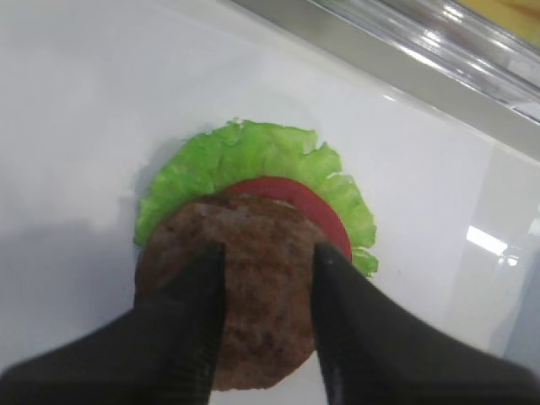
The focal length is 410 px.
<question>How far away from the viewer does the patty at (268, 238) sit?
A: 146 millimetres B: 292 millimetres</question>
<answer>A</answer>
